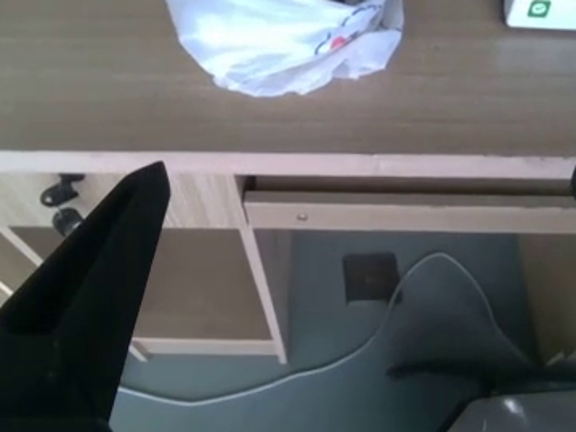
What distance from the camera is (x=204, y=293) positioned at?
97.2cm

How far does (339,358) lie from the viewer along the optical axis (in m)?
1.007

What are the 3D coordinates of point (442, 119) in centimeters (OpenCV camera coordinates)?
(12.1, -7.6, 41.7)

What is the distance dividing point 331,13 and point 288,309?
68.8 cm

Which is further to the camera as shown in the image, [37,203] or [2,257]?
[2,257]

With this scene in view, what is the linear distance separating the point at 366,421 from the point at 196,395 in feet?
1.021

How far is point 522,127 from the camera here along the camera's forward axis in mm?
409

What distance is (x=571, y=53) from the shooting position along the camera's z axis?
451 mm

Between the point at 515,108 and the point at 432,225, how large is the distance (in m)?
0.146

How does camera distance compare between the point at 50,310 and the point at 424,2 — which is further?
the point at 424,2

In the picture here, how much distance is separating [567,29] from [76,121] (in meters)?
0.434

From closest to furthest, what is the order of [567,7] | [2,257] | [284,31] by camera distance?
1. [284,31]
2. [567,7]
3. [2,257]

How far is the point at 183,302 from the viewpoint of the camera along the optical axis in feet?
3.164

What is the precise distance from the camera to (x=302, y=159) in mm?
410

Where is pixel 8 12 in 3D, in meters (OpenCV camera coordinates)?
(-0.264, -0.193, 0.512)

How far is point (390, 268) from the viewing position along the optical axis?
108.7 centimetres

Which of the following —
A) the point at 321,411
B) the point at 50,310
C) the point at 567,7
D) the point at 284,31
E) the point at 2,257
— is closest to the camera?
the point at 50,310

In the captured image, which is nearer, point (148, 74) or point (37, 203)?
point (148, 74)

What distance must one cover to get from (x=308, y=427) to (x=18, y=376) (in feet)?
3.104

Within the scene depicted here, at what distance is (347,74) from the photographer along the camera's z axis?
0.439 meters

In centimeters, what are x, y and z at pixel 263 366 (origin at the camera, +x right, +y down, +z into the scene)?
(-4.6, 28.3, 101.2)

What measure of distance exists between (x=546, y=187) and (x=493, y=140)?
0.386ft

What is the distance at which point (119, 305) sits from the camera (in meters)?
0.106
